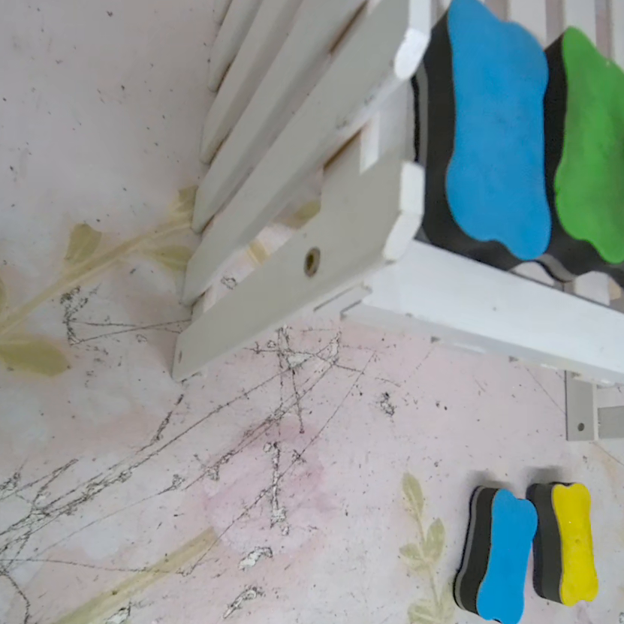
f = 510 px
The width of the blue-topped felt eraser at (483, 65) is 3.7 cm.
The actual length of the blue-topped felt eraser at (483, 65) is close to 7.2 cm.
